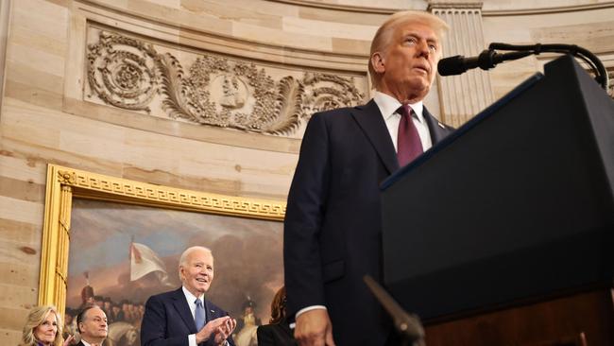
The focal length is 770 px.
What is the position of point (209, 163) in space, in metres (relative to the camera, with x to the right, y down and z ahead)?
(-0.99, -0.10, 7.84)

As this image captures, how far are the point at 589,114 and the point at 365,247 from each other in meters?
0.97

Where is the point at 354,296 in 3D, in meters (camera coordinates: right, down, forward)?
(0.16, 0.41, 2.54)

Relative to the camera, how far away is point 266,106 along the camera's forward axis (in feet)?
27.8

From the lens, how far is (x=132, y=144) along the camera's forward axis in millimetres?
7488

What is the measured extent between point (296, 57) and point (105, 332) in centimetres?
387

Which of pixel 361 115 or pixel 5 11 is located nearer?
pixel 361 115

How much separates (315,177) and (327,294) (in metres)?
0.44

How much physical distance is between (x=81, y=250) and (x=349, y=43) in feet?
13.2

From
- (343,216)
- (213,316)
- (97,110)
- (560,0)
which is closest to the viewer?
(343,216)

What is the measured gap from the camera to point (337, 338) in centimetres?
256

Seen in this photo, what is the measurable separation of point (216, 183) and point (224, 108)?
2.95 feet

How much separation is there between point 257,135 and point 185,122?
797 millimetres

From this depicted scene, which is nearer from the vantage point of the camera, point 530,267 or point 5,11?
point 530,267

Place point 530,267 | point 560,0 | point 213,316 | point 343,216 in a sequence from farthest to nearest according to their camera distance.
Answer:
point 560,0
point 213,316
point 343,216
point 530,267

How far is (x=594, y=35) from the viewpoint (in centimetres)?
929

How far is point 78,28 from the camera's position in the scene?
300 inches

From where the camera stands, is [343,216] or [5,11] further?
[5,11]

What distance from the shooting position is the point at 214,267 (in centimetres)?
737

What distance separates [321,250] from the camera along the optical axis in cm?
274

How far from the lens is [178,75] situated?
8.12m

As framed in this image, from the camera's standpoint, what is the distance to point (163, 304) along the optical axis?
18.7 ft

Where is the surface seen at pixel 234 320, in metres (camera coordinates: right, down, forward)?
(-0.67, 1.36, 7.17)
